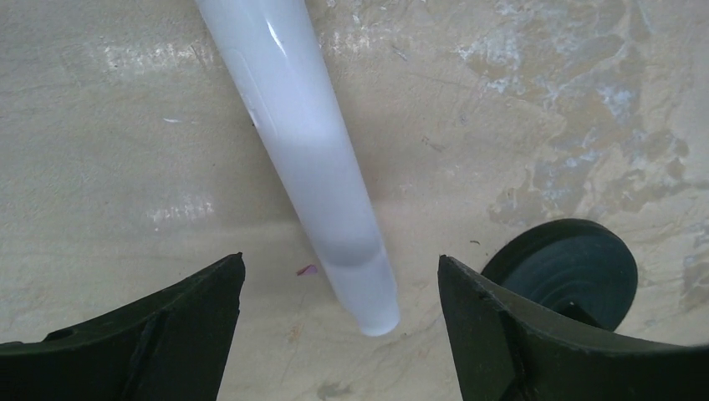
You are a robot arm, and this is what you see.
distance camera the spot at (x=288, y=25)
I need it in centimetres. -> 11.7 cm.
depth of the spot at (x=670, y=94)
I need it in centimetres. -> 19.2 cm.
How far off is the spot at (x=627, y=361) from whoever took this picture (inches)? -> 1.8 in.
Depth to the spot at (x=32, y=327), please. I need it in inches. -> 7.0 in.
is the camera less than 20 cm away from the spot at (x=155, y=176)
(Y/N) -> Y.
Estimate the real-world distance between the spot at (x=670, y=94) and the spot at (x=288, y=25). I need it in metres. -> 0.206 m.
